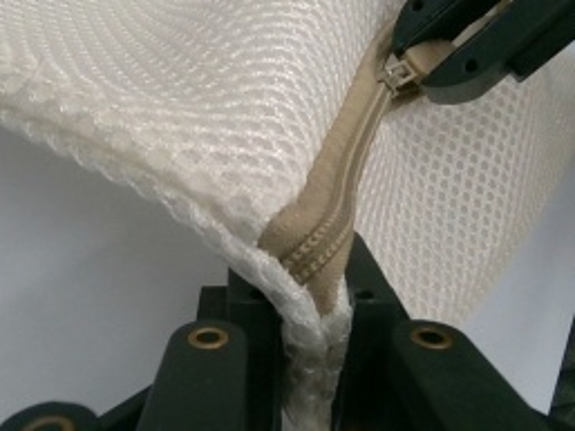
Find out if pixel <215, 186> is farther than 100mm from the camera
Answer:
No
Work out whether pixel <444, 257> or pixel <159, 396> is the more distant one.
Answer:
pixel <444, 257>
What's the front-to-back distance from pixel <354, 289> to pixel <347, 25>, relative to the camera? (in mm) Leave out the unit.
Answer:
52
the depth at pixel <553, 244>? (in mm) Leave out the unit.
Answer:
196
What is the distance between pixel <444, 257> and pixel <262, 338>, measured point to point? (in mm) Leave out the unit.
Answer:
89
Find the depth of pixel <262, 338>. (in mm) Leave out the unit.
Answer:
78
